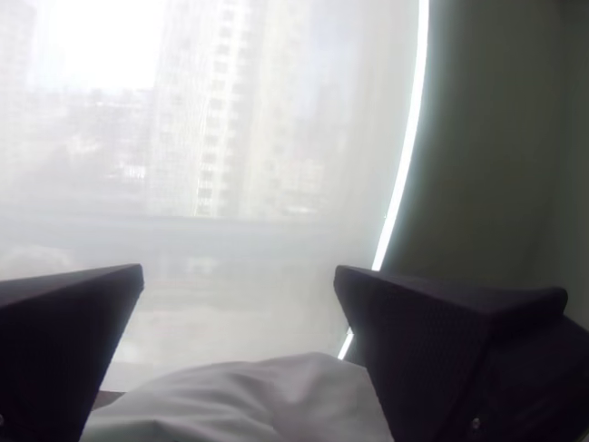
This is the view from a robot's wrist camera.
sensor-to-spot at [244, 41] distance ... 16 in
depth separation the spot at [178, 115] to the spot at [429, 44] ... 4 in
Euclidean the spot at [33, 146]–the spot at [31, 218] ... 5 in
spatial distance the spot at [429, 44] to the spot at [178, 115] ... 20 in
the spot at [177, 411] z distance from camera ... 9 in
